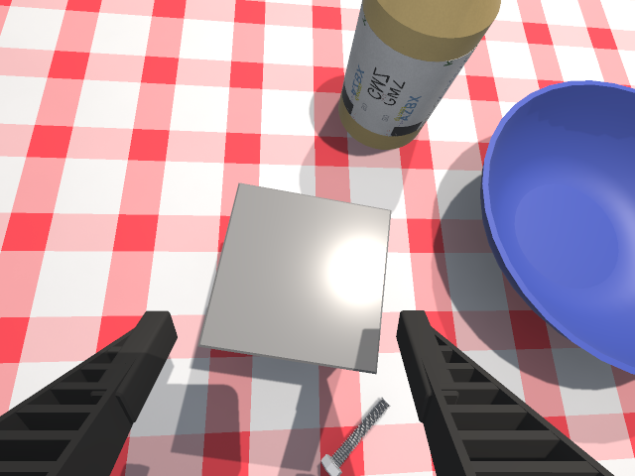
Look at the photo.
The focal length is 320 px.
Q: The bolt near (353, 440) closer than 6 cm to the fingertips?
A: no
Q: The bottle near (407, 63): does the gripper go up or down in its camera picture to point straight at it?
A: up
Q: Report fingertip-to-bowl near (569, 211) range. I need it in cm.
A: 20.4 cm
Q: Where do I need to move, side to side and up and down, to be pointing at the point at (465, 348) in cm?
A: right: 9.1 cm, then down: 7.1 cm
